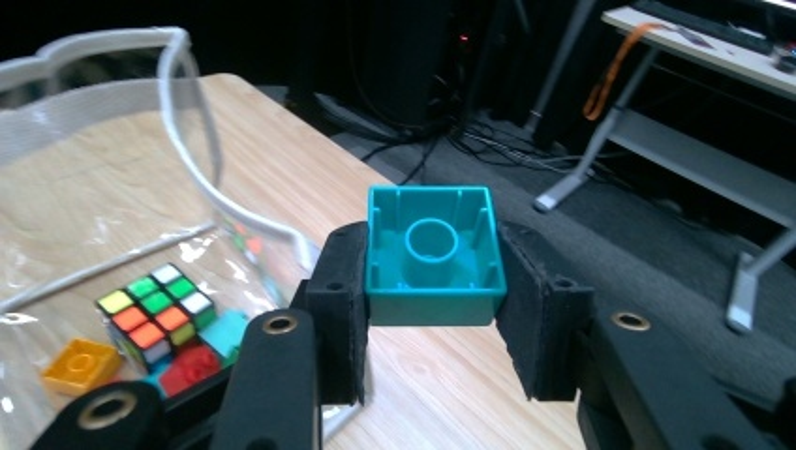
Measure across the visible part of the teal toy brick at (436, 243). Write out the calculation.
True span ≈ 3.1 cm
Edges: (436, 186), (436, 325)
Apparent span = 325 - 186 = 139 px
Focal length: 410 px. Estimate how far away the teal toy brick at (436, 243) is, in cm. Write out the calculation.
Depth = focal length × true span / apparent span = 410 × 3.1 / 139 = 9.1 cm
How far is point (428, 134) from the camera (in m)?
1.886
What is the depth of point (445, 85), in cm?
186.8
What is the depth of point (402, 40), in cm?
155.4
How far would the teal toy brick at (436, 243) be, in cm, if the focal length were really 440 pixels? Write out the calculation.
Depth = focal length × true span / apparent span = 440 × 3.1 / 139 = 9.8 cm
